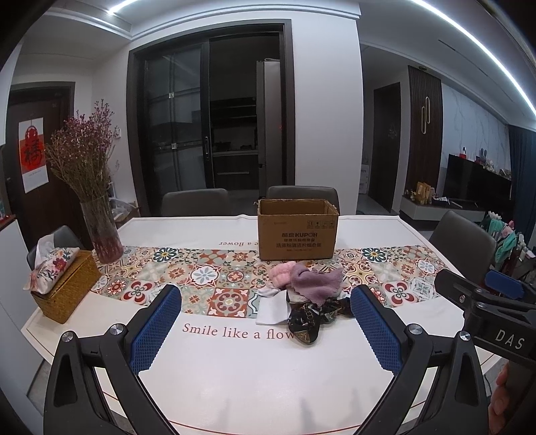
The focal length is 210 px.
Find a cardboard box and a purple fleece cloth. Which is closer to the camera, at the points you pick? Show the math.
Cardboard box: at (294, 228), depth ≈ 57.6 cm
Purple fleece cloth: at (317, 286), depth ≈ 44.2 cm
Depths: 44.2 < 57.6
Closer: purple fleece cloth
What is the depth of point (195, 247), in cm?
70.9
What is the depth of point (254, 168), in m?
3.533
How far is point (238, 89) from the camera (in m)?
3.078
